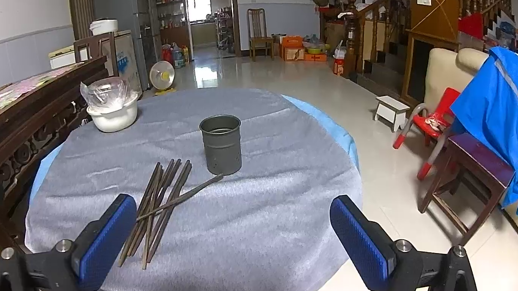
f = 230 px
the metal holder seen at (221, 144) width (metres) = 0.072
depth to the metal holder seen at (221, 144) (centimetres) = 42.9
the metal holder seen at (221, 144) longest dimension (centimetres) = 12.2
